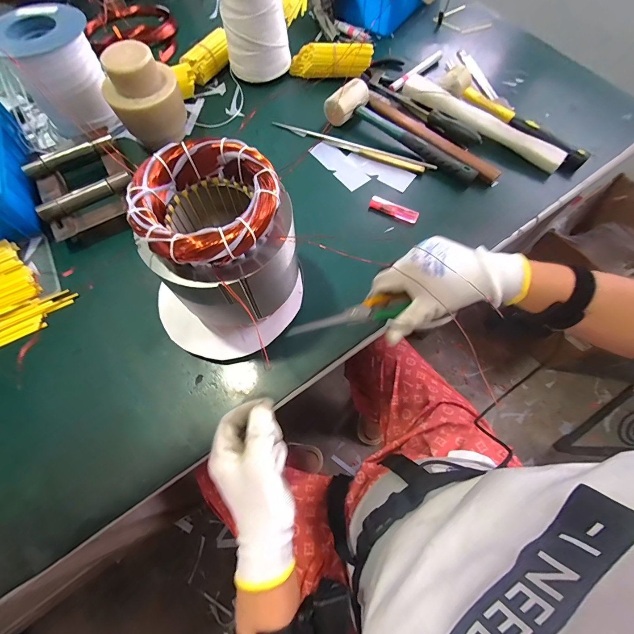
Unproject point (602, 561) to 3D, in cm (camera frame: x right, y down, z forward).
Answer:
(16.2, 13.9, 18.0)

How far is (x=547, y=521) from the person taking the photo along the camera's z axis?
0.216 meters

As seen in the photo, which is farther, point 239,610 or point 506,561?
point 239,610

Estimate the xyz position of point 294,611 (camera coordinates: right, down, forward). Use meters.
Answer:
(-0.020, 0.263, 0.283)

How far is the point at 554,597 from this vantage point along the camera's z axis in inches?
7.03

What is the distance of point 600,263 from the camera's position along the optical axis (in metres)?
0.866

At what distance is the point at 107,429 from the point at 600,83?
102.0 centimetres

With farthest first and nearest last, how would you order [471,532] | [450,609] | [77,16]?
[77,16] > [471,532] > [450,609]

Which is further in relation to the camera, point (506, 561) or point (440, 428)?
point (440, 428)

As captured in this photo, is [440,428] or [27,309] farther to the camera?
[440,428]

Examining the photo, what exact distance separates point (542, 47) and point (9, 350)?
1089mm

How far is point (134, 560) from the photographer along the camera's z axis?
0.985 meters

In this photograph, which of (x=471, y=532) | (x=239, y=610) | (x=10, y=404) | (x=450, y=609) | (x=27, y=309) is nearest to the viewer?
(x=450, y=609)

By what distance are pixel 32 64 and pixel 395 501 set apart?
0.803 m

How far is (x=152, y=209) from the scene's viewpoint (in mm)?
296

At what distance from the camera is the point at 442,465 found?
425mm

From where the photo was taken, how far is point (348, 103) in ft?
1.796

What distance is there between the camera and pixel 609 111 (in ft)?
2.069

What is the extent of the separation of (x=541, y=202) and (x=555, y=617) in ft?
2.006

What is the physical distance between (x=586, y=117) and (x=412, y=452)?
750 mm

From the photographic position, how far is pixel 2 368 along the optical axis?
41.0cm

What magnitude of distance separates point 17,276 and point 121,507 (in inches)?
13.93

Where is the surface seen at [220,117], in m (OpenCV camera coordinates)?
(-0.182, -0.376, 0.605)
